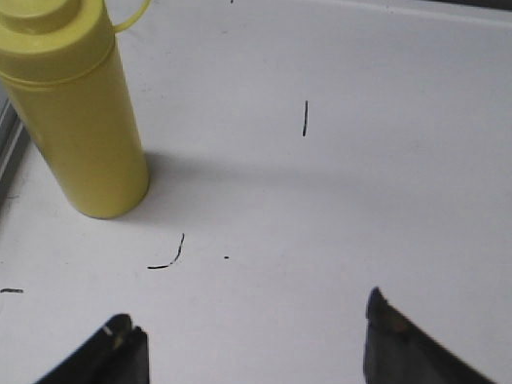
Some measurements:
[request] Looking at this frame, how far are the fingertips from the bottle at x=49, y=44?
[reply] About 0.174 m.
